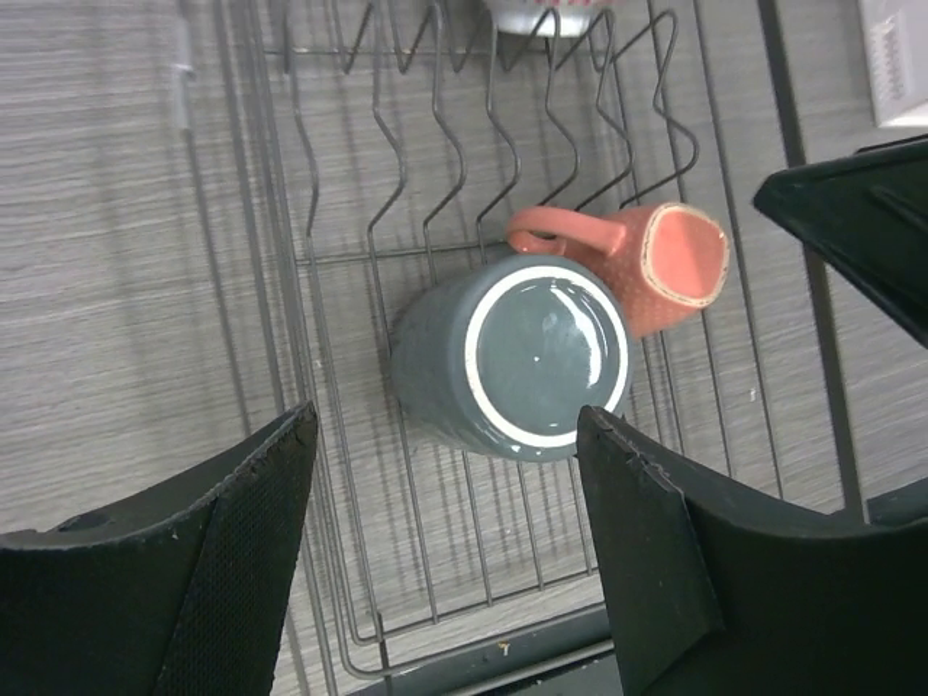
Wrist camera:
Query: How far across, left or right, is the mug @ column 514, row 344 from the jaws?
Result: 2.2 centimetres right
